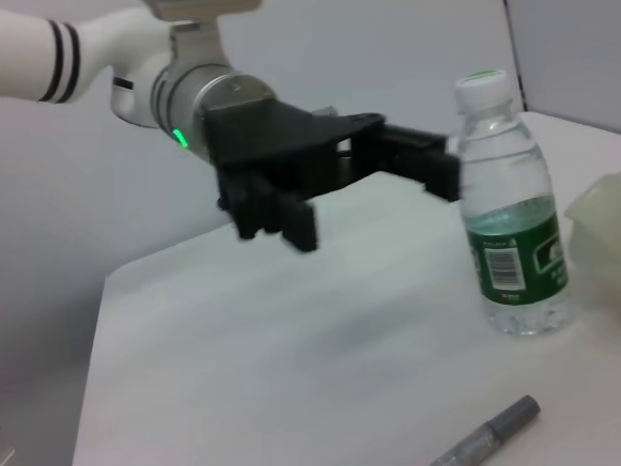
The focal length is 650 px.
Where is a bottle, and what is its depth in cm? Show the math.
Pixel: (510, 221)
Edge pixels: (480, 73), (534, 335)
Span in the image = sqrt((534 - 480)**2 + (335 - 73)**2) = 268 px
Physical span ~ 18.0 cm
Distance from the camera = focal length * physical span / span in the image = 650 * 18.0 / 268 = 43.7 cm
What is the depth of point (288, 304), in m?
0.59
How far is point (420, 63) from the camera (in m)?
0.85
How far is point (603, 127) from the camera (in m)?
0.75
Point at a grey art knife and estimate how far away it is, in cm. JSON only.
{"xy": [488, 434], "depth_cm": 35.7}
